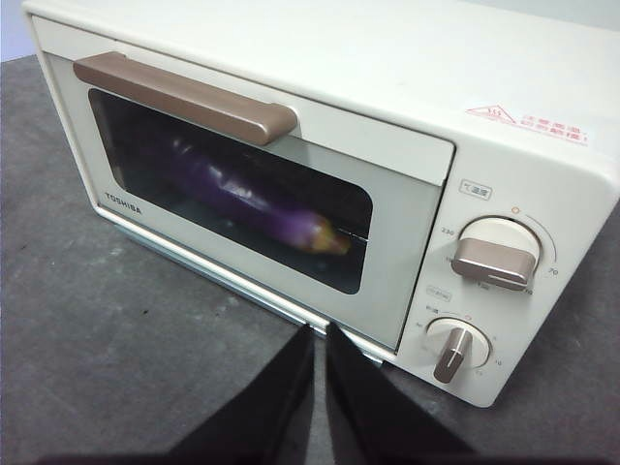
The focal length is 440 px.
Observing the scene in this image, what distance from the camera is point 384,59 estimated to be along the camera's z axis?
24.0 cm

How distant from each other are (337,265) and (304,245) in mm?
26

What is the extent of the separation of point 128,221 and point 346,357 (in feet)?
1.105

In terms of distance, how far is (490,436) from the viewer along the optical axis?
0.966ft

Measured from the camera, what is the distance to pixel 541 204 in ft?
0.601

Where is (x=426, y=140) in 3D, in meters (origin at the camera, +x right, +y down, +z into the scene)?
(0.048, -0.040, 0.194)

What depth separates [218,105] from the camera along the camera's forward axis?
8.55 inches

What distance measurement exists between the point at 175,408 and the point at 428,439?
0.268 meters

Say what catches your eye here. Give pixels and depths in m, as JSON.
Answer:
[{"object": "oven", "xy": [504, 78], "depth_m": 0.229}, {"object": "eggplant", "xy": [257, 207], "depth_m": 0.289}]

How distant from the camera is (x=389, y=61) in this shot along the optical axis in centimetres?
23.8

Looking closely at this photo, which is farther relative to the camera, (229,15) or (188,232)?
(188,232)

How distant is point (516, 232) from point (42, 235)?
41.0cm

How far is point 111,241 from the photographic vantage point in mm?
412

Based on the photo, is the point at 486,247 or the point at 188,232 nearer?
the point at 486,247

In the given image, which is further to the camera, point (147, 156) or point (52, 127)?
point (52, 127)

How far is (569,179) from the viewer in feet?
0.564

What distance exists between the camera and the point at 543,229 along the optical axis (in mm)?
188

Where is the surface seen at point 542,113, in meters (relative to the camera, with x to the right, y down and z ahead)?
(0.102, -0.053, 0.199)
